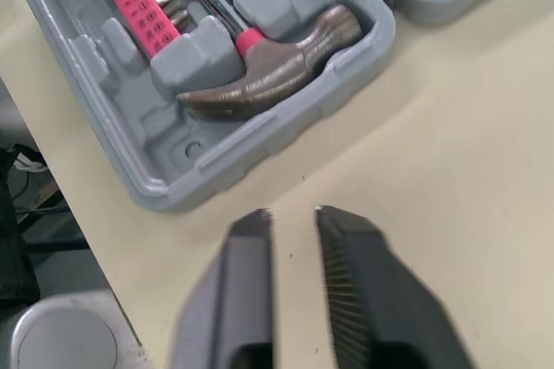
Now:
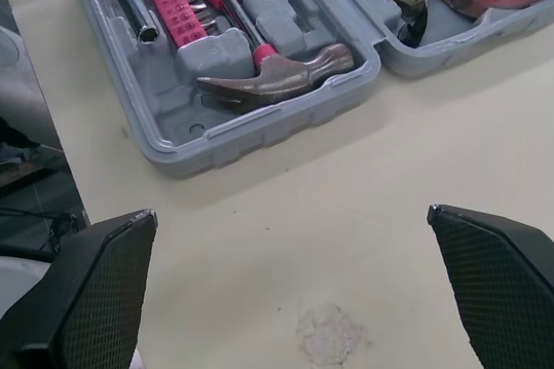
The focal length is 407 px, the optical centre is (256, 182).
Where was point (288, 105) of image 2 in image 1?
[286, 107]
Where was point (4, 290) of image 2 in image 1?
[59, 330]
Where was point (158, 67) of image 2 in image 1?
[135, 86]
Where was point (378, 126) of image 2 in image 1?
[406, 101]
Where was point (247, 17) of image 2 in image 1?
out of view
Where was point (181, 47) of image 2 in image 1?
[153, 58]
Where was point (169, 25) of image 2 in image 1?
[136, 31]
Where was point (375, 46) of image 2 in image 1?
out of view
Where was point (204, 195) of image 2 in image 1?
[212, 231]
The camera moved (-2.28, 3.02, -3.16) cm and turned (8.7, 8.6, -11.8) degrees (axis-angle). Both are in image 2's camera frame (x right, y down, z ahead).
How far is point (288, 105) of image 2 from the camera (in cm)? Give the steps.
In image 1: (286, 107)
Lens distortion: small
With the camera's turn undone = (286, 107) rotated by (-8.7, -8.6, 11.8) degrees = (233, 171)
Disparity in y = 171 − 105 = 66 px
Pixels from centre = 171 − 182 = -11 px
Depth = (focal length × move down − pixels from centre × move ahead) ÷ disparity = (407 × 3.02 − (-11) × (-3.16)) ÷ 66 = (1229.14 − 34.76) ÷ 66 = 1194.38 ÷ 66 = 18.1 cm
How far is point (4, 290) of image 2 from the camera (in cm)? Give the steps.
In image 1: (59, 330)
Lens distortion: small
With the camera's turn undone = (59, 330) rotated by (-8.7, -8.6, 11.8) degrees = (-79, 364)
Disparity in x = -79 − 4 = -83 px
Pixels from centre = -79 − 256 = -335 px
Depth = (focal length × move right − pixels from centre × move ahead) ÷ disparity = (407 × (-2.28) − (-335) × (-3.16)) ÷ (-83) = (-927.96 − 1058.6) ÷ (-83) = -1986.56 ÷ (-83) = 23.9 cm
